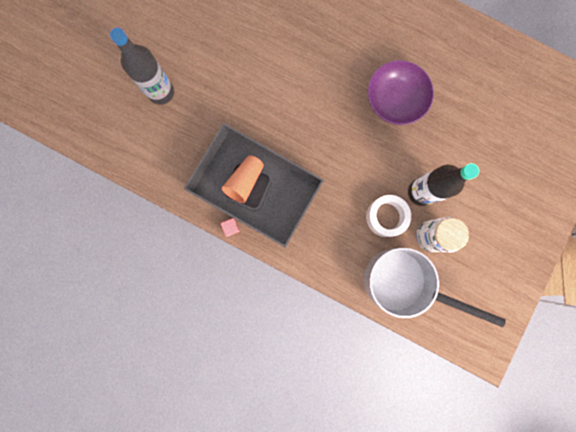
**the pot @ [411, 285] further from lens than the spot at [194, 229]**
no

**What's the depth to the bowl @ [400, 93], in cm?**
The bowl @ [400, 93] sits about 114.3 cm away.

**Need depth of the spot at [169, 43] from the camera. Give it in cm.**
Around 115.1 cm.

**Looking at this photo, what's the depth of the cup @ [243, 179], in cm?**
103.7 cm.

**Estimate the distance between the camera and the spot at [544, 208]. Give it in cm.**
Close to 112.4 cm.

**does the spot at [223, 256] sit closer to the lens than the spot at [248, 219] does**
no

